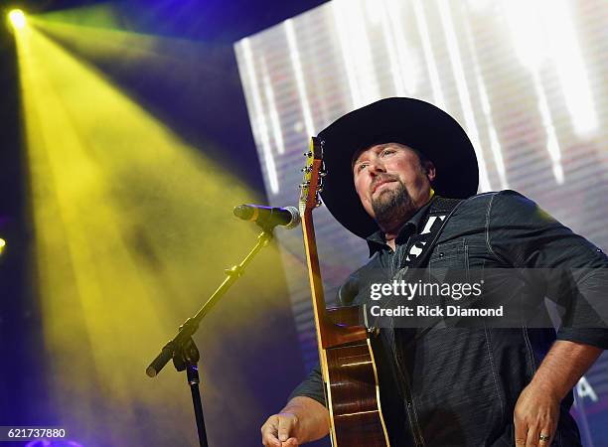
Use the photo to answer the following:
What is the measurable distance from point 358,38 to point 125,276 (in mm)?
2186

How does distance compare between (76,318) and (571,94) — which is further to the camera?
(76,318)

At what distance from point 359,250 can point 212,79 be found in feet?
5.64

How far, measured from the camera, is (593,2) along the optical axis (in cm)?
389

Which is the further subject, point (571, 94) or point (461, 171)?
point (571, 94)

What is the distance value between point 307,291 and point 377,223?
4.62 ft

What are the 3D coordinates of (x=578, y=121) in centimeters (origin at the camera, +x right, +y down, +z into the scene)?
(145, -54, 375)

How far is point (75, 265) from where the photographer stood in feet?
16.0

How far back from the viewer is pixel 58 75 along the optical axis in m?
5.19

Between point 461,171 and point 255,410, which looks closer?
point 461,171

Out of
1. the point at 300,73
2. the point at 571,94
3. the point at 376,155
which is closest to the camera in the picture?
the point at 376,155

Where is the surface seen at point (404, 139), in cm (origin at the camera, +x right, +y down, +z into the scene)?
(45, -38, 320)

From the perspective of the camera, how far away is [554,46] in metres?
3.89

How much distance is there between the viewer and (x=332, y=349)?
7.74ft

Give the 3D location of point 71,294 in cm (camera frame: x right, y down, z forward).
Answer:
(-158, 48, 482)

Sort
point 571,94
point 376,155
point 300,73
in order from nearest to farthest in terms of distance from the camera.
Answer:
point 376,155
point 571,94
point 300,73

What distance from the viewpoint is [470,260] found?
98.6 inches

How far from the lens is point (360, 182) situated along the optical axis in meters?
3.09

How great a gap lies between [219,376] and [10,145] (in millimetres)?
2305

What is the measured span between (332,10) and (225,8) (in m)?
0.78

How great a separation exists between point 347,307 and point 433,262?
367 millimetres

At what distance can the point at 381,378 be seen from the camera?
97.0 inches

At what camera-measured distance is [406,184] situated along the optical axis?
2955mm
